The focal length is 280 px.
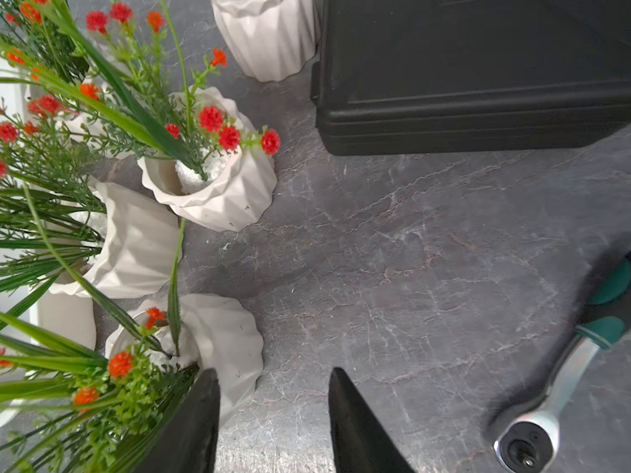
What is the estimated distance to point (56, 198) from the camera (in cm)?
16.4

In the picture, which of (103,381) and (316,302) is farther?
(316,302)

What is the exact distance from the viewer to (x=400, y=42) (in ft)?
0.632

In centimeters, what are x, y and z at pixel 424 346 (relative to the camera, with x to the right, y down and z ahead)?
(7.6, 7.3, 21.7)

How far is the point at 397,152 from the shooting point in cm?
23.8

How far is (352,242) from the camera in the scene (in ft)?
0.779

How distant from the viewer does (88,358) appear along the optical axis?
0.116 metres

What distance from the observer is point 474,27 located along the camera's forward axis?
188 mm

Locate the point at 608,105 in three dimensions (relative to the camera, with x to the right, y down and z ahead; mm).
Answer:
(162, -69, 183)

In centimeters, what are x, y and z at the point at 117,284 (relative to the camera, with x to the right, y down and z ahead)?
(-15.2, 3.4, 19.6)

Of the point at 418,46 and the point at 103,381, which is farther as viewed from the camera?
the point at 418,46

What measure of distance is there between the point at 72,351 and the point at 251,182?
138 millimetres

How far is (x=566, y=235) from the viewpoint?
21.9cm

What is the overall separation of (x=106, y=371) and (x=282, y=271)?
0.470 feet

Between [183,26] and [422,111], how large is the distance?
0.297 m

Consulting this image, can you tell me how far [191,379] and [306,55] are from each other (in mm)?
270

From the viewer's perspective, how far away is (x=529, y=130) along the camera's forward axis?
20.6 cm

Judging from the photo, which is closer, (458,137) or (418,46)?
(418,46)

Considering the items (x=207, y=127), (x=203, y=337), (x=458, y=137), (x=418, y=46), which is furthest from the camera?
(x=458, y=137)

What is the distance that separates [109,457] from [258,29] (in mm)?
263

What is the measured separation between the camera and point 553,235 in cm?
22.0

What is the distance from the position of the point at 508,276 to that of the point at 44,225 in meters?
0.311

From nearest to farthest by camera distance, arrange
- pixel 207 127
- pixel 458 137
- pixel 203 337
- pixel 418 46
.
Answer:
pixel 207 127 < pixel 203 337 < pixel 418 46 < pixel 458 137
